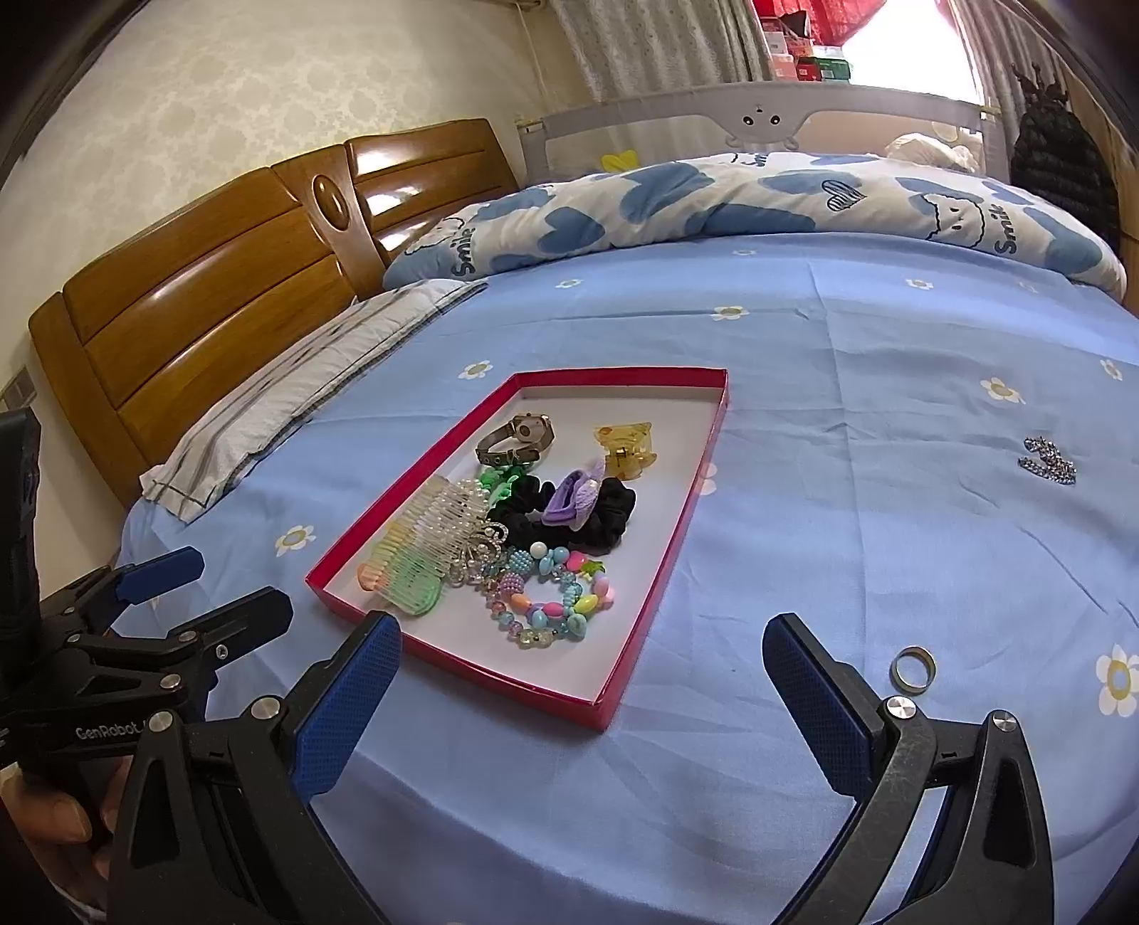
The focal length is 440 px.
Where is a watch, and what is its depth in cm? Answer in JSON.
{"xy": [532, 432], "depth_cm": 35.4}
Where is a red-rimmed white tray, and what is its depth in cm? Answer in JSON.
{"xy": [579, 682], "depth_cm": 18.6}
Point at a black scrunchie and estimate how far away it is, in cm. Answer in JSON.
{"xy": [603, 531], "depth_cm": 24.1}
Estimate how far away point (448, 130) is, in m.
1.18
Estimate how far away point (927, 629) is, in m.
0.15
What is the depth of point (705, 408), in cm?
34.1
